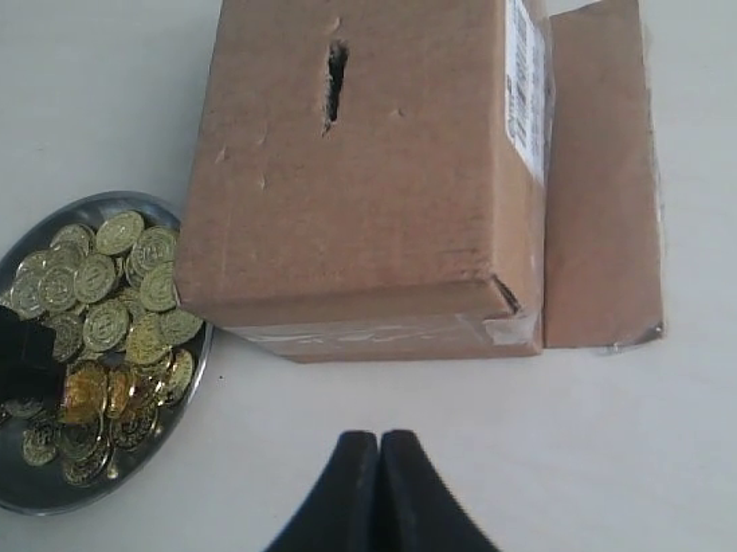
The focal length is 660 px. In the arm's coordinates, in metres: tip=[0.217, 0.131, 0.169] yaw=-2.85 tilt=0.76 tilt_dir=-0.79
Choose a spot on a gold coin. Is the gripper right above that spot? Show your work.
Gold coin: at (118, 231)
Going straight down, the gripper lands at: (548, 491)
Offset right in the picture ≈ -0.264 m
Offset up in the picture ≈ 0.162 m
Picture right, in the arm's axes = (cos(yaw), sin(yaw)) = (cos(-2.85), sin(-2.85)) = (-0.958, -0.287)
Picture up, in the arm's axes = (-sin(yaw), cos(yaw)) = (0.287, -0.958)
Move = offset right * picture right + offset up * picture up = -0.264 * (-0.958, -0.287) + 0.162 * (0.287, -0.958) = (0.299, -0.079) m
Goal = tip + move = (0.217, 0.131) + (0.299, -0.079) = (0.516, 0.052) m
Length of the move = sqrt(0.299^2 + (-0.079)^2) = 0.309 m
Lined up (within 0.02 m)? 0.309 >= 0.02, so no
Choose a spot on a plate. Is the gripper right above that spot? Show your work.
Plate: at (23, 489)
Going straight down, the gripper lands at: (548, 491)
Offset right in the picture ≈ -0.303 m
Offset up in the picture ≈ 0.000 m
Picture right, in the arm's axes = (cos(yaw), sin(yaw)) = (cos(-2.85), sin(-2.85)) = (-0.958, -0.287)
Picture up, in the arm's axes = (-sin(yaw), cos(yaw)) = (0.287, -0.958)
Move = offset right * picture right + offset up * picture up = -0.303 * (-0.958, -0.287) + 0.000 * (0.287, -0.958) = (0.290, 0.087) m
Goal = tip + move = (0.217, 0.131) + (0.290, 0.087) = (0.507, 0.218) m
Length of the move = sqrt(0.290^2 + 0.087^2) = 0.303 m
Lined up (within 0.02 m)? 0.303 >= 0.02, so no
